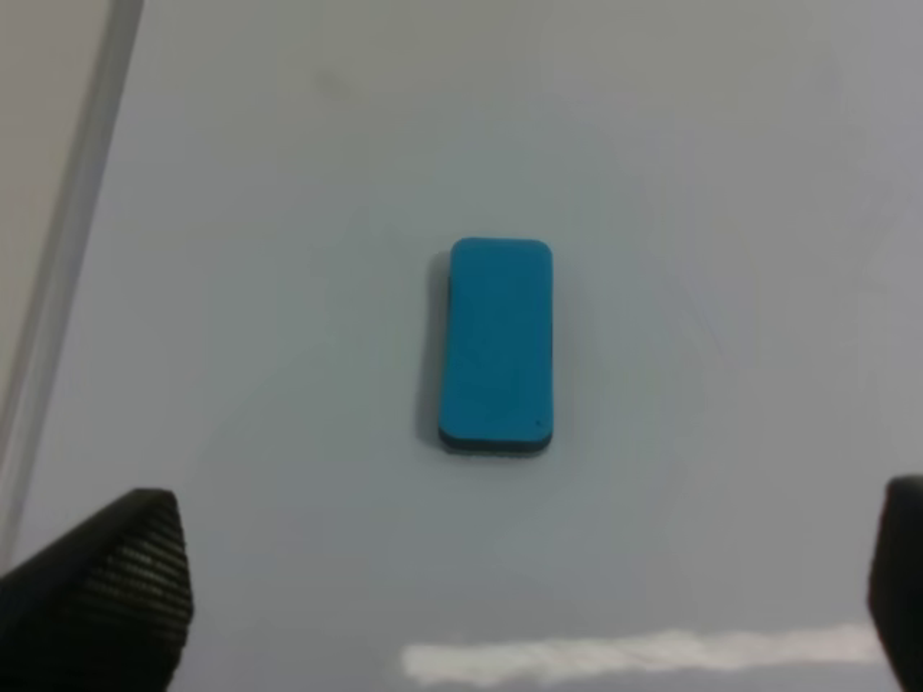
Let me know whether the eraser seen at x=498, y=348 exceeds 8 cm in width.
no
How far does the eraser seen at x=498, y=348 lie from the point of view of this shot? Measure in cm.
37.3 cm.
